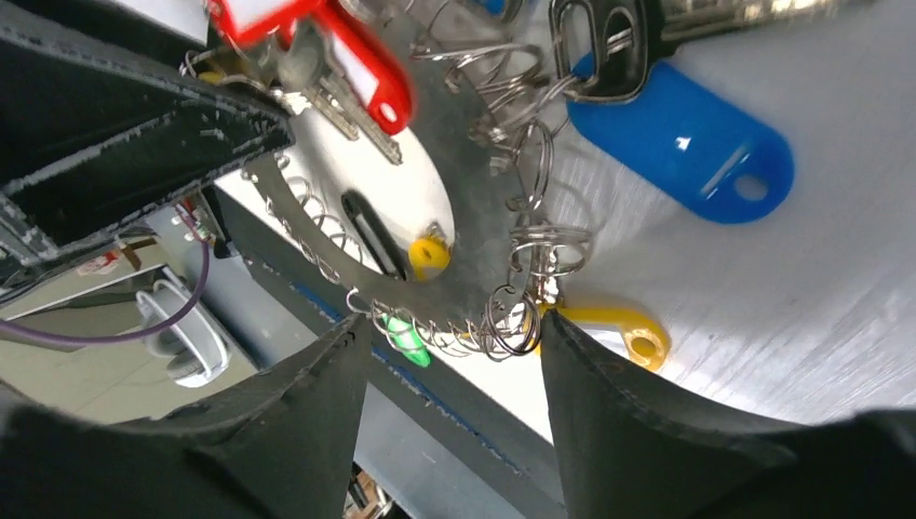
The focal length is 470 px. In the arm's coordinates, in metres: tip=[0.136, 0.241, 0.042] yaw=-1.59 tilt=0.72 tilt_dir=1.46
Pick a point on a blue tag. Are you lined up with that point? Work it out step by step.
Blue tag: pixel (714, 157)
Going straight down, the gripper lands at: (470, 305)
Gap right in the image ≈ 0.047 m
Gap up in the image ≈ 0.070 m
Image right, in the arm's axes = (cos(yaw), sin(yaw)) = (cos(-1.59), sin(-1.59)) = (-0.019, -1.000)
Image up, in the arm's axes = (-sin(yaw), cos(yaw)) = (1.000, -0.019)
Move = gap right × image right + gap up × image up = 0.047 × (-0.019, -1.000) + 0.070 × (1.000, -0.019) = (0.069, -0.048) m
Target = tip + move = (0.136, 0.241) + (0.069, -0.048) = (0.205, 0.193) m
Length of the move = √(0.069² + (-0.048)²) = 0.084 m
Lined up (within 0.02 m)? 0.084 ≥ 0.02, so no
